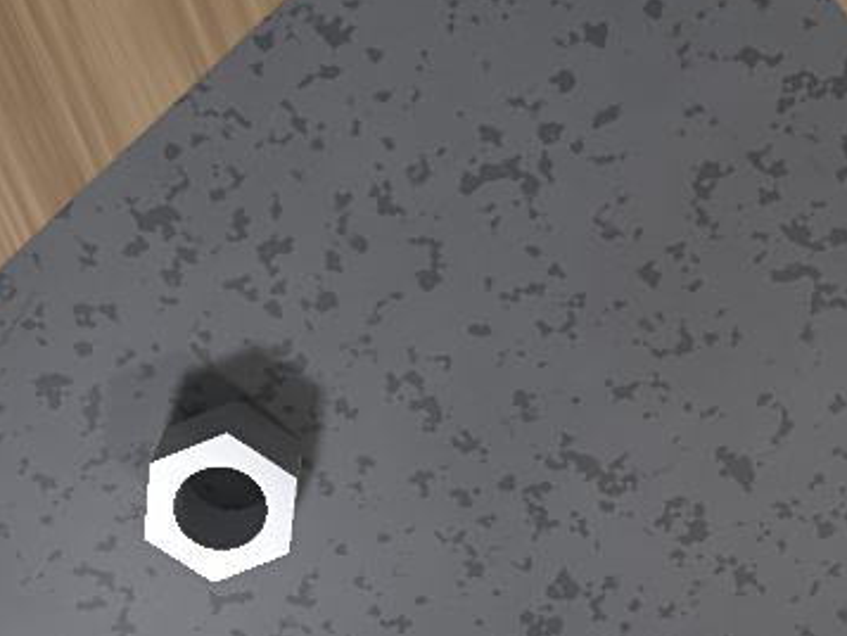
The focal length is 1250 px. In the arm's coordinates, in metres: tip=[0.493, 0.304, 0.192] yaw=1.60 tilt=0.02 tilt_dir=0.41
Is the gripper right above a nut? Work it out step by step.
Nut: at (205, 523)
Where the gripper would land: (422, 173)
Offset right in the picture ≈ -0.041 m
Offset up in the picture ≈ -0.064 m
Picture right, in the arm's axes = (cos(yaw), sin(yaw)) = (cos(1.60), sin(1.60)) = (-0.029, 1.000)
Picture up, in the arm's axes = (-sin(yaw), cos(yaw)) = (-1.000, -0.029)
Move = offset right · picture right + offset up · picture up = -0.041 · (-0.029, 1.000) + (-0.064) · (-1.000, -0.029) = (0.065, -0.039) m
New position = tip + move = (0.493, 0.304) + (0.065, -0.039) = (0.558, 0.265) m
Length of the move = √(0.065² + (-0.039)²) = 0.076 m
Lined up (within 0.02 m)? 0.076 ≥ 0.02, so no
